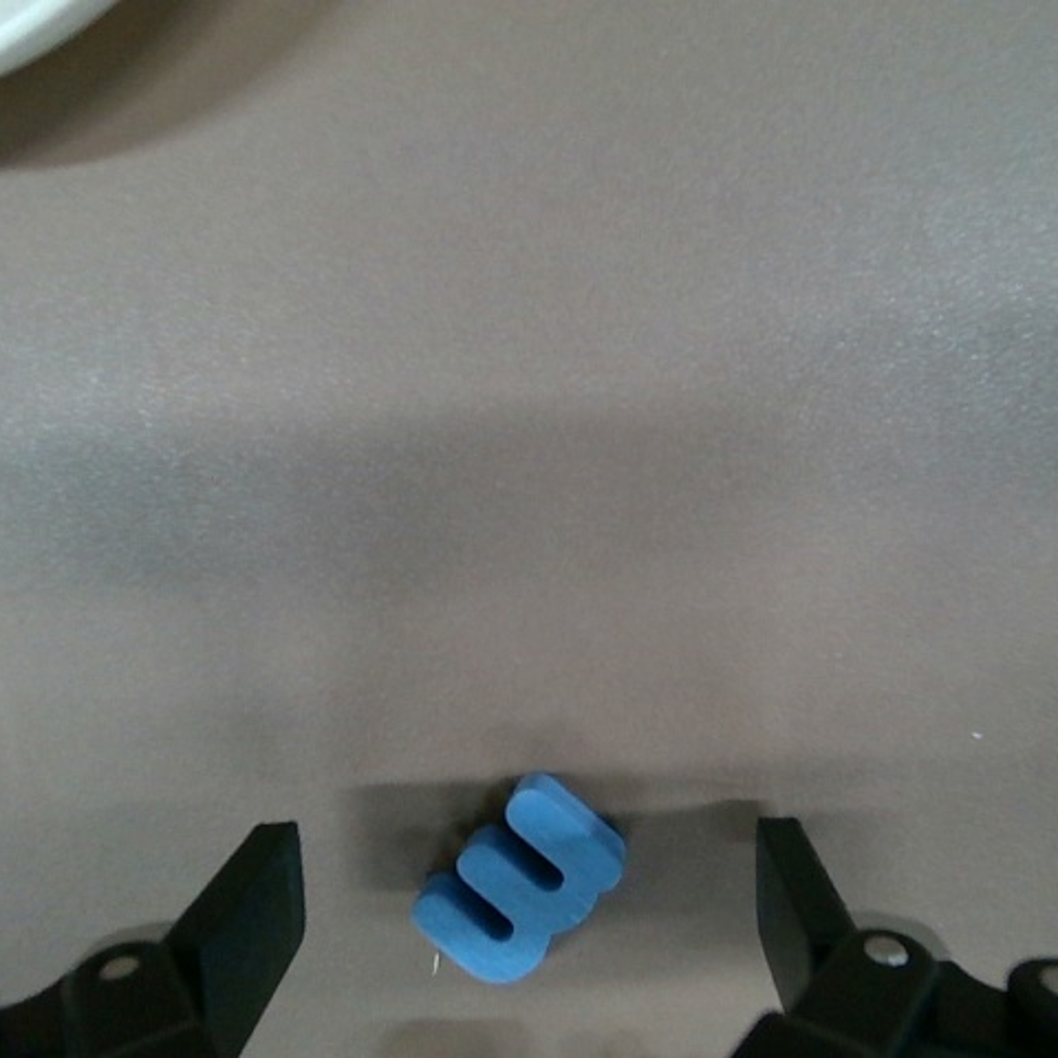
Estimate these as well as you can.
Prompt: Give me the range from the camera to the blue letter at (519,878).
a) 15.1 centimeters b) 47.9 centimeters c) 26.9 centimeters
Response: a)

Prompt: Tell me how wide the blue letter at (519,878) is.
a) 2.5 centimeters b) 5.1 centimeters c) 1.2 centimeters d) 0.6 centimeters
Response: a)

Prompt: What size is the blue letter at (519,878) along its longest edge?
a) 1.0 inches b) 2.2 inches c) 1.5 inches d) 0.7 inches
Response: c)

